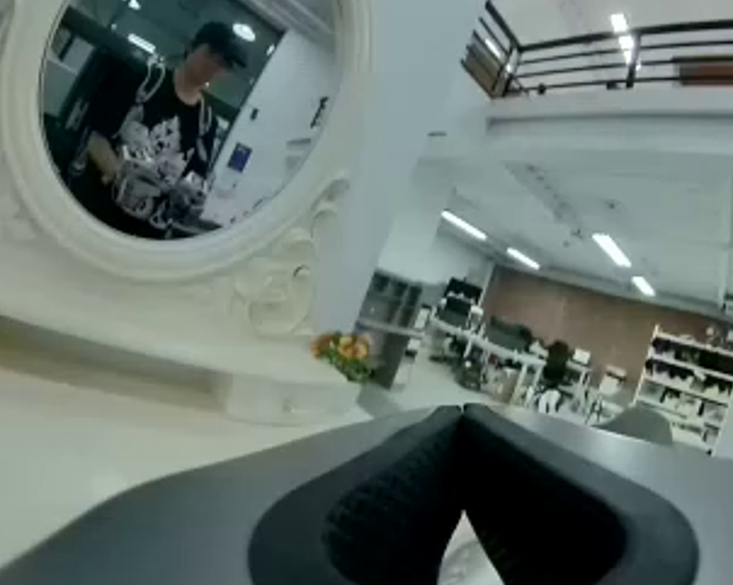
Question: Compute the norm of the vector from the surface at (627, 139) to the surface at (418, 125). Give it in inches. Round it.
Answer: 91 inches

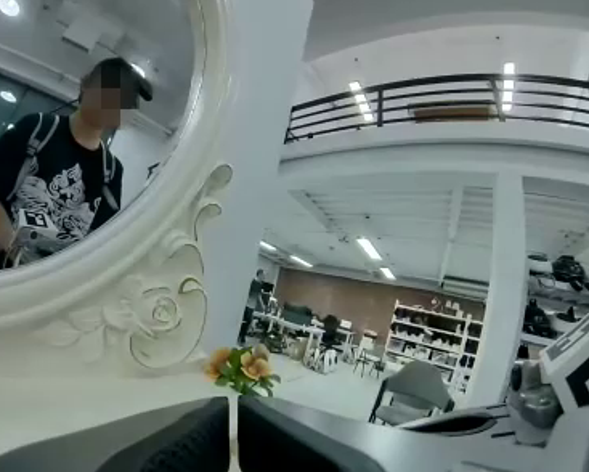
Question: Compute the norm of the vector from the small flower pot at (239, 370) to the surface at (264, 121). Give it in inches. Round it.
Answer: 18 inches

